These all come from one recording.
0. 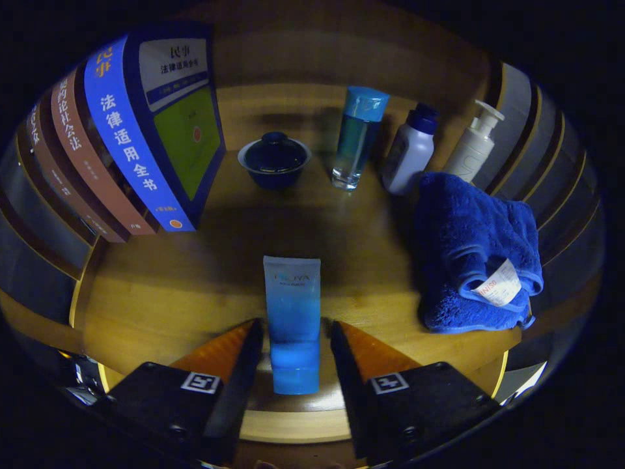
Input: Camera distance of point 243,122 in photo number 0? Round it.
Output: 9 inches
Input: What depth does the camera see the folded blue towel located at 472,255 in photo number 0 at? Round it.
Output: 5 inches
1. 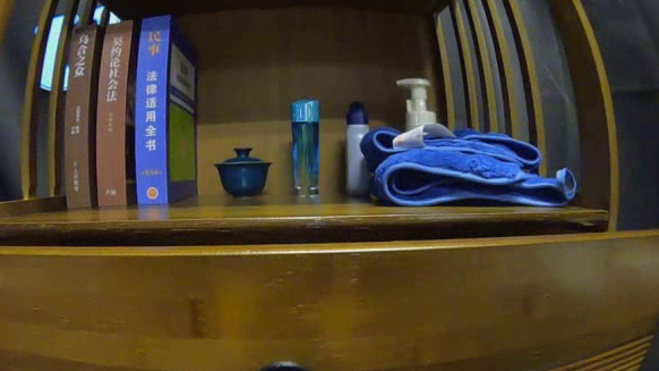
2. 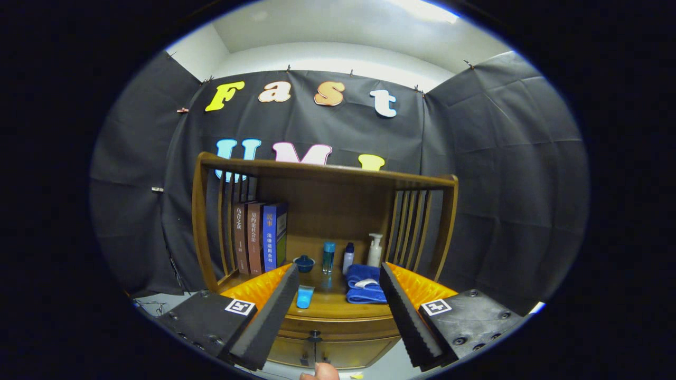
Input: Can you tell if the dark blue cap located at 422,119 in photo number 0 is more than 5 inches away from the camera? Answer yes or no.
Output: yes
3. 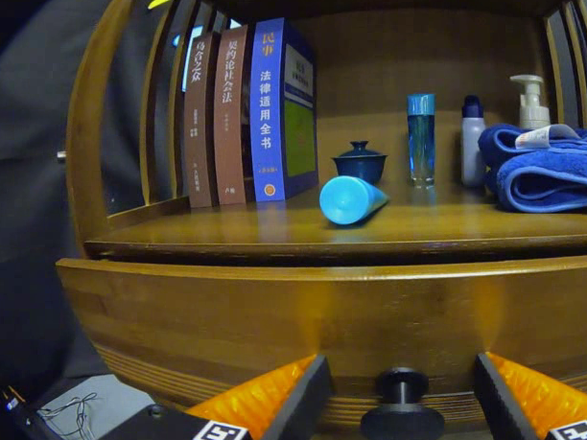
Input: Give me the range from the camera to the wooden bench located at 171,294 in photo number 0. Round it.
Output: 6 inches
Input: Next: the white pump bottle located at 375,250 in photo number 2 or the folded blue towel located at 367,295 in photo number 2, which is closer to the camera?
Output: the folded blue towel
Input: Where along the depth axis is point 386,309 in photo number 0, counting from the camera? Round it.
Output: 6 inches
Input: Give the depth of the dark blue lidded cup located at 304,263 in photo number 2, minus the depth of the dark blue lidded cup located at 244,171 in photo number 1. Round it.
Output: 3 inches
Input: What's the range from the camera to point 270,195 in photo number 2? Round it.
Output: 24 inches
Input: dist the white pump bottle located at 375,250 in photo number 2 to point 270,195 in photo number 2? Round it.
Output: 17 inches
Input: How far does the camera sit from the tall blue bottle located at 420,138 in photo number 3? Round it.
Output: 14 inches
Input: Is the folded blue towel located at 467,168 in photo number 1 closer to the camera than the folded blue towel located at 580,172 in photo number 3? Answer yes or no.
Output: no
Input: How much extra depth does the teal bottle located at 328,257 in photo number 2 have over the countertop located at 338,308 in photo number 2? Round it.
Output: 8 inches
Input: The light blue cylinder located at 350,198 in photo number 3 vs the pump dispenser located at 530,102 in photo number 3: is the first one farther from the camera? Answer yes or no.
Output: no
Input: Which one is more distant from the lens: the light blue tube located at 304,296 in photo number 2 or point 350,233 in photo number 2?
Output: point 350,233 in photo number 2
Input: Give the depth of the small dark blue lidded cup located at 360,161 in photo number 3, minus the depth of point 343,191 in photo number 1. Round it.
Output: -7 inches
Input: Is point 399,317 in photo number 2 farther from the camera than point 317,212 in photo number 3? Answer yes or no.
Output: no
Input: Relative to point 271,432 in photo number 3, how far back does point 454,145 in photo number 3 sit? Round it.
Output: 14 inches
